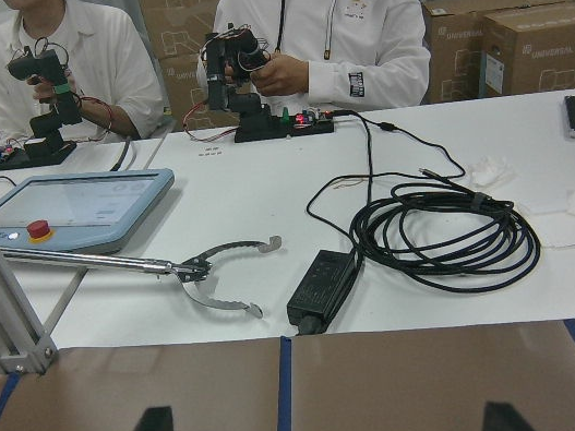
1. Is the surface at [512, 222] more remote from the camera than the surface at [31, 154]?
No.
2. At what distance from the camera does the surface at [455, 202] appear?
710 mm.
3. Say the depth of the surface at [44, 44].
1279 mm.
